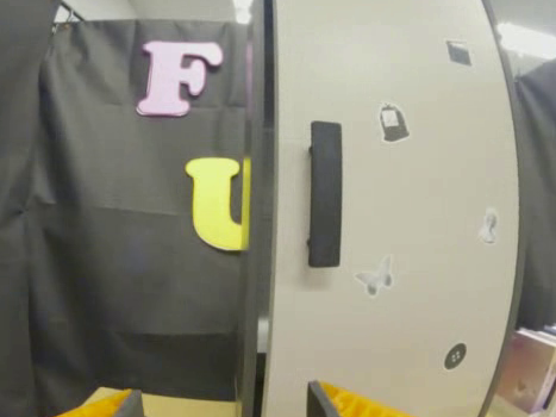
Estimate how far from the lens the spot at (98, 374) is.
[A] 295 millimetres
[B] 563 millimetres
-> [A]
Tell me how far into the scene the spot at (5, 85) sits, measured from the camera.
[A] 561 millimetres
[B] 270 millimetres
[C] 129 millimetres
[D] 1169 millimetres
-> [B]
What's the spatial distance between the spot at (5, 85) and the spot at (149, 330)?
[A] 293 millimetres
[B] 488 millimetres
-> [A]
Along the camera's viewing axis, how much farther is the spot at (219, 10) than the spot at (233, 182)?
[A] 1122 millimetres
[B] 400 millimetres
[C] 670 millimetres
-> [C]
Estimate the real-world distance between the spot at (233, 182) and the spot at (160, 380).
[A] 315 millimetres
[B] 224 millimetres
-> [B]
